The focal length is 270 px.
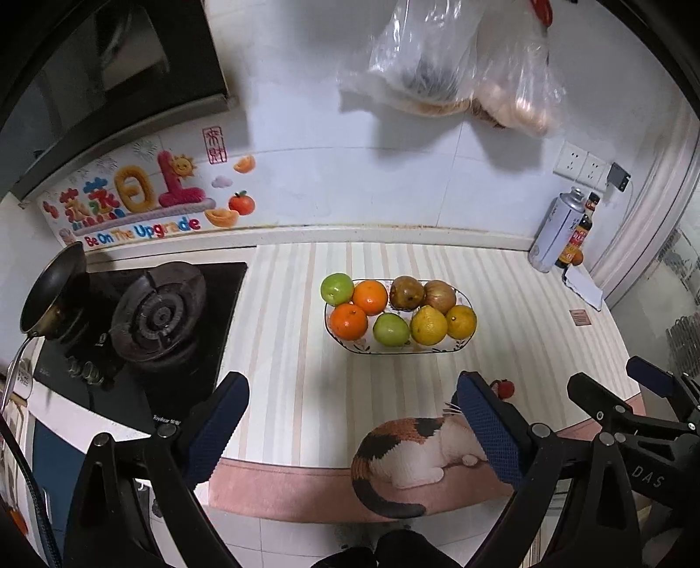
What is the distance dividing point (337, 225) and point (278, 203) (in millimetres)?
141

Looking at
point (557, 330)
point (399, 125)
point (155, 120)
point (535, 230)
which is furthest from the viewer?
point (535, 230)

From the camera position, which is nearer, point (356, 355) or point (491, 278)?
point (356, 355)

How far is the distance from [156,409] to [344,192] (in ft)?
1.840

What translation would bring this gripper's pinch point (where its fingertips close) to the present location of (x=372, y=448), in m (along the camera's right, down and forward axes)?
(0.031, 0.190, 0.222)

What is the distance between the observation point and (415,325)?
42.7 cm

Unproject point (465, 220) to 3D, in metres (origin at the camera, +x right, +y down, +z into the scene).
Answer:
(0.275, -0.185, 0.587)

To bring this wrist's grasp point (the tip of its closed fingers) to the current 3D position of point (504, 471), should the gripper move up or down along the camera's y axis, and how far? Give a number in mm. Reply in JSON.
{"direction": "down", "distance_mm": 23}

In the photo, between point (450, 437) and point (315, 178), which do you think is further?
point (315, 178)

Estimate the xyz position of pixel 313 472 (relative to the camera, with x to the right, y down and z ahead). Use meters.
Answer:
(-0.056, 0.255, 0.326)

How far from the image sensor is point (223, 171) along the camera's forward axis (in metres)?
0.463

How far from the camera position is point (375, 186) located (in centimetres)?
51.8

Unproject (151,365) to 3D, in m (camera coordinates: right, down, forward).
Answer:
(-0.389, 0.133, 0.402)

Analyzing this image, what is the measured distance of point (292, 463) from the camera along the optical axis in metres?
0.333

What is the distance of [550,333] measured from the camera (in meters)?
0.476

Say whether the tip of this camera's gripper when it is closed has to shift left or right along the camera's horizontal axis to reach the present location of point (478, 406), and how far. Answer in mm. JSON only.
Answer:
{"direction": "right", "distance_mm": 50}

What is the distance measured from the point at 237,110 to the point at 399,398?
0.571 metres

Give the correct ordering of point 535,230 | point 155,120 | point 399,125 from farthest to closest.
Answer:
point 535,230, point 399,125, point 155,120

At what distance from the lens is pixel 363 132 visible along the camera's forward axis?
421 millimetres

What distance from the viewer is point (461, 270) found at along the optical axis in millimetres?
582

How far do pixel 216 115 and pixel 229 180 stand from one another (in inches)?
5.94

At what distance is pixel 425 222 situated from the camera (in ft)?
1.957

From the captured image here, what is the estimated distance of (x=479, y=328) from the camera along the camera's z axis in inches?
19.16

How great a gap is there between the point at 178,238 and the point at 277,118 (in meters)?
0.403

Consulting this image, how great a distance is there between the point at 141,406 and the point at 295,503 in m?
0.325

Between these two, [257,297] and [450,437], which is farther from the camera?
[257,297]

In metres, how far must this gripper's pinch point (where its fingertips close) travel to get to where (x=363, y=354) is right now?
0.326
